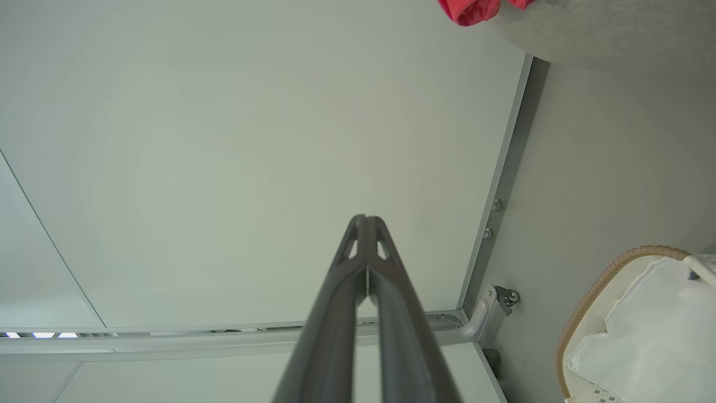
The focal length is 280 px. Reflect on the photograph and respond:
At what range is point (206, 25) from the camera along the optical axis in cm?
51.1

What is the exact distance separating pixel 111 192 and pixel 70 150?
118 millimetres

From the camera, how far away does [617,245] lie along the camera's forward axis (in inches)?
18.13

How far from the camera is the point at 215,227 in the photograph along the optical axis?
27.77 inches

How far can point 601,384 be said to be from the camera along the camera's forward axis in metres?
0.386

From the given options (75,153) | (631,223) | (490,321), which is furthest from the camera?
(490,321)

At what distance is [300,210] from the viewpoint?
0.713 metres

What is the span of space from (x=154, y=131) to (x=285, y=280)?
50.6cm

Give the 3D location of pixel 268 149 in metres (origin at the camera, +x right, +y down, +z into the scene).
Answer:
(-0.205, -0.119, 0.631)

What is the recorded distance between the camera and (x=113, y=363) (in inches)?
27.82

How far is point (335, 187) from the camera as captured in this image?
0.692 m

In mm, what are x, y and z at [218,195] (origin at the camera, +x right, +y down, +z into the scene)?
(-339, -12, 666)

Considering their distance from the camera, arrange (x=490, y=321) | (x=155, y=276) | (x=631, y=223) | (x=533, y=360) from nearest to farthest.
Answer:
(x=631, y=223) < (x=533, y=360) < (x=155, y=276) < (x=490, y=321)

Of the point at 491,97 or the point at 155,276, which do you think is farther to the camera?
the point at 155,276

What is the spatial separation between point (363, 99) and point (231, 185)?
0.372 m

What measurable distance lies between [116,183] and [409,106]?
70.4cm

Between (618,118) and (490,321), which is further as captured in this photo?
(490,321)

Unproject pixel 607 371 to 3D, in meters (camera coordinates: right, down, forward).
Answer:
(0.368, 0.251, 0.382)

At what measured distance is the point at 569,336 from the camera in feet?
1.300

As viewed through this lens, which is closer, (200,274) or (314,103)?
(314,103)

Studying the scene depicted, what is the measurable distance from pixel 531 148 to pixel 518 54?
0.229m

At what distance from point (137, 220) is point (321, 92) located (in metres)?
0.557

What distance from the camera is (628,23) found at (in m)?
0.160
